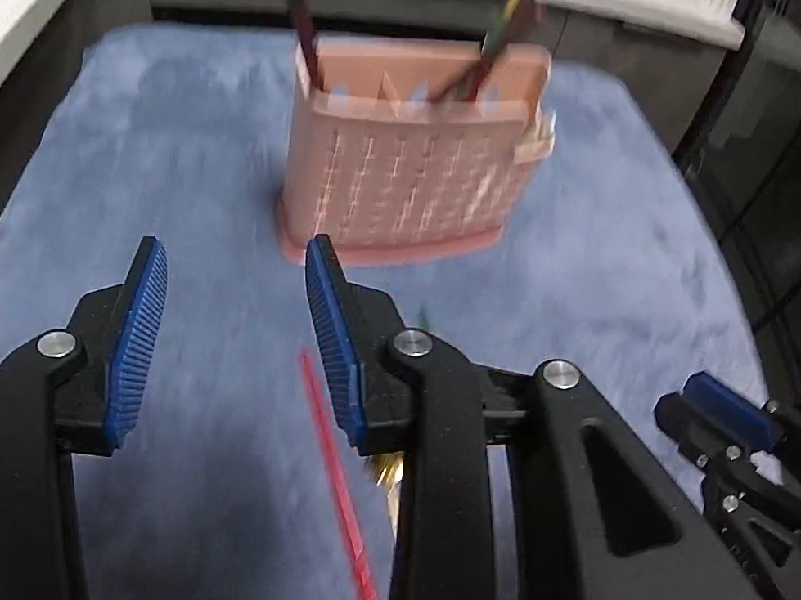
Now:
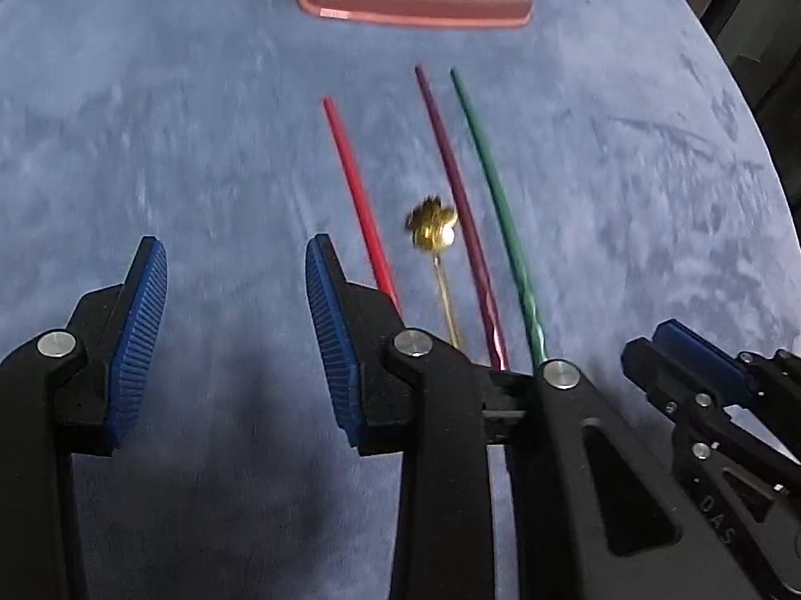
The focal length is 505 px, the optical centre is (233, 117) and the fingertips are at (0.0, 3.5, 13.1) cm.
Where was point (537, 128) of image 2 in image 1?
[498, 352]
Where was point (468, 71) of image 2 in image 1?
[437, 303]
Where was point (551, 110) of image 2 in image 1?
[514, 330]
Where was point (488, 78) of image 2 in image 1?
[456, 307]
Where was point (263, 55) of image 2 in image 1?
[246, 307]
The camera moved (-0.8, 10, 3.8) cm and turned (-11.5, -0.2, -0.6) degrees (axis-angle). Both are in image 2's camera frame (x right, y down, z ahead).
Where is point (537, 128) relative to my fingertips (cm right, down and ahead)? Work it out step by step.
In image 1: (498, 352)
Lens distortion: too large to triangulate
Depth ≈ 28.0 cm
Right of the camera ≈ 19.4 cm
Down from the camera ≈ 0.7 cm
From the fingertips = (right, down, depth) − fingertips = (19.4, 0.7, 28.0) − (0.0, 3.5, 13.1) = (19.4, -2.8, 14.9) cm
Between the fingers? no
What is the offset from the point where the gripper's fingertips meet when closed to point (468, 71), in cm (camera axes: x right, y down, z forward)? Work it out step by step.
In image 1: (437, 303)
Lens distortion: too large to triangulate
Depth ≈ 30.8 cm
Right of the camera ≈ 15.5 cm
Down from the camera ≈ -3.0 cm
From the fingertips = (right, down, depth) − fingertips = (15.5, -3.0, 30.8) − (0.0, 3.5, 13.1) = (15.5, -6.5, 17.7) cm
Between the fingers? no
